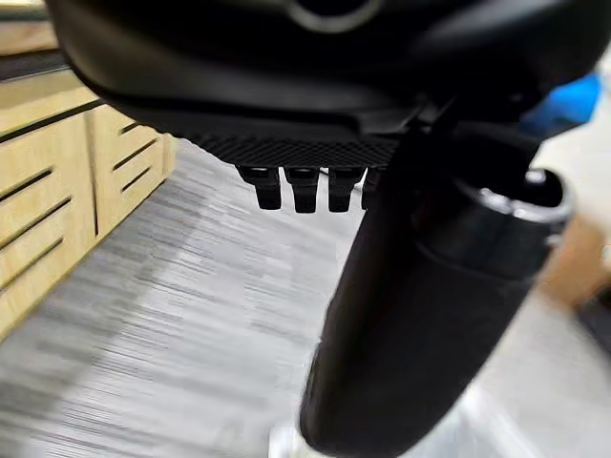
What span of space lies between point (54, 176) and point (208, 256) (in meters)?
0.559

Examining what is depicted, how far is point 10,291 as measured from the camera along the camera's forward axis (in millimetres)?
535

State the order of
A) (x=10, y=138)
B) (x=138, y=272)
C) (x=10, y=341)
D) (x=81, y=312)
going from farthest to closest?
(x=138, y=272) → (x=81, y=312) → (x=10, y=341) → (x=10, y=138)

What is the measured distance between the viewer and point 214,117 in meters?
0.055

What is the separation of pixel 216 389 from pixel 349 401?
0.792m

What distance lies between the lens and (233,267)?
1083 mm

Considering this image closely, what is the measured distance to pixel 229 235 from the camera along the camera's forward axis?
1.212 m

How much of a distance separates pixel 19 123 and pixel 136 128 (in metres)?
0.390

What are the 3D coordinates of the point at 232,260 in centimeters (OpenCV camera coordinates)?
(-34.3, 7.5, 110.7)

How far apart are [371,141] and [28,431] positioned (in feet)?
2.726

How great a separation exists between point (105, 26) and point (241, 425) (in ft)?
2.746

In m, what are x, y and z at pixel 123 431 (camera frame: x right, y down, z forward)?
(-0.415, 0.396, 0.603)

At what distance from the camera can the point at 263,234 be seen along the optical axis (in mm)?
1320

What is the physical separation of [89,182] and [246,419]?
2.218ft

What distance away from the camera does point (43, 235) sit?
1.885 ft

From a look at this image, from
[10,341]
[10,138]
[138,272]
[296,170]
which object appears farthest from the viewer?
[138,272]

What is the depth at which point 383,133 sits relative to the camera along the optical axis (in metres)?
0.056

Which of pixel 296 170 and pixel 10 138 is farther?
pixel 10 138

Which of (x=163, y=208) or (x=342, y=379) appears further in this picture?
(x=163, y=208)

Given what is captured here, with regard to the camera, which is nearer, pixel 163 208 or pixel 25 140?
pixel 25 140

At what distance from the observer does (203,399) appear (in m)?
0.715

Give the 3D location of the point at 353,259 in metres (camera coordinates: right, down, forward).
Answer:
(0.007, 0.004, 0.065)

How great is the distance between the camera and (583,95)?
0.154 feet
